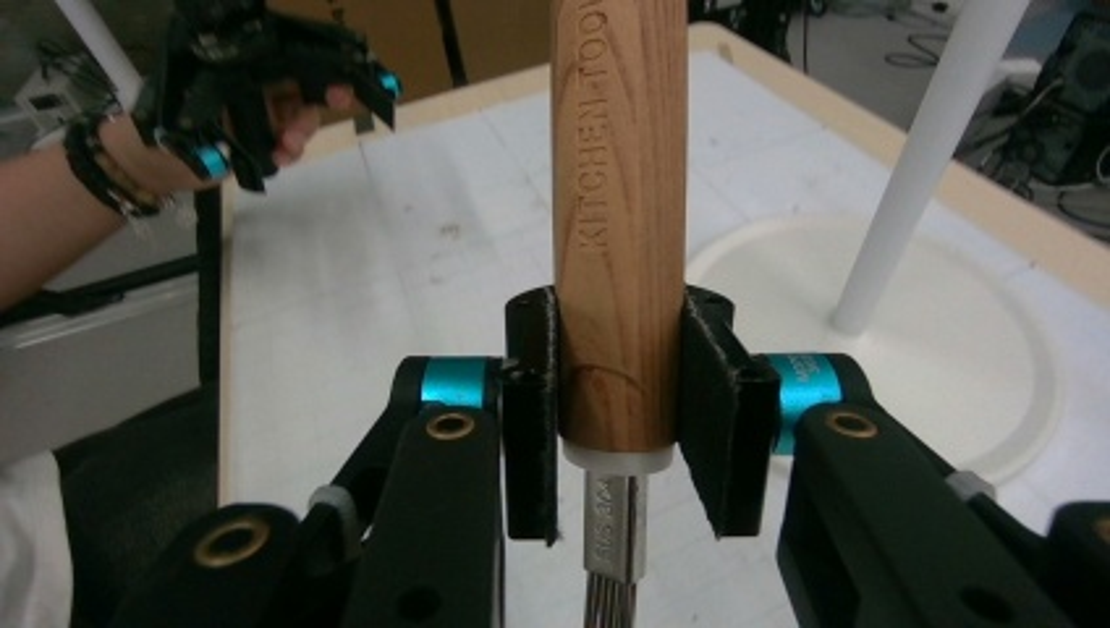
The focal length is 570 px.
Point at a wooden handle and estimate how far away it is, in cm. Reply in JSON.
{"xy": [619, 37], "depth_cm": 9.0}
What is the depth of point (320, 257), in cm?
44.2
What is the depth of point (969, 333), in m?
0.314
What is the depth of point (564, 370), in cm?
9.6
